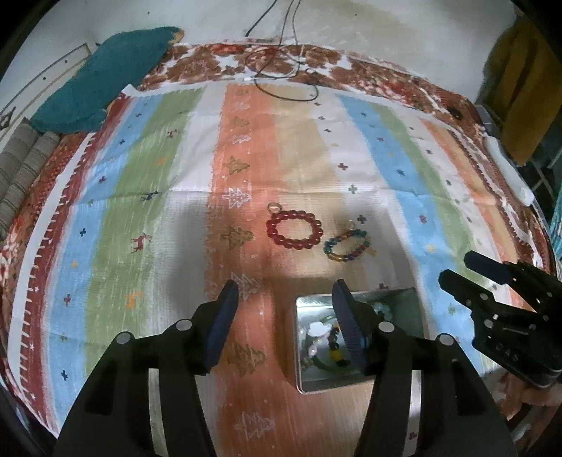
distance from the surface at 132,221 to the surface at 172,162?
124 millimetres
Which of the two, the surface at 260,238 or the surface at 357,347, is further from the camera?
The surface at 260,238
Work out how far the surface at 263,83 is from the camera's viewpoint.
504 millimetres
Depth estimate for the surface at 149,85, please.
461 millimetres
